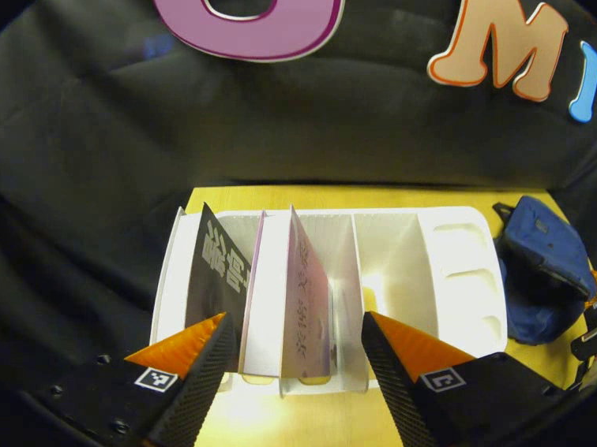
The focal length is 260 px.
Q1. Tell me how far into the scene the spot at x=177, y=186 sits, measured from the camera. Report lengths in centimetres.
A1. 50.3 centimetres

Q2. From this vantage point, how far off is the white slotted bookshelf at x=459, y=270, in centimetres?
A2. 24.0 centimetres

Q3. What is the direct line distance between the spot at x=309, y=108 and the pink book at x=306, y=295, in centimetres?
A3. 28.5 centimetres

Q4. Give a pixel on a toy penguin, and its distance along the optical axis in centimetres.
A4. I can't find the toy penguin in this picture.

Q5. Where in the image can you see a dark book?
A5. x=213, y=270

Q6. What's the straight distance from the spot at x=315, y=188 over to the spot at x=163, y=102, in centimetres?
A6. 37.0 centimetres

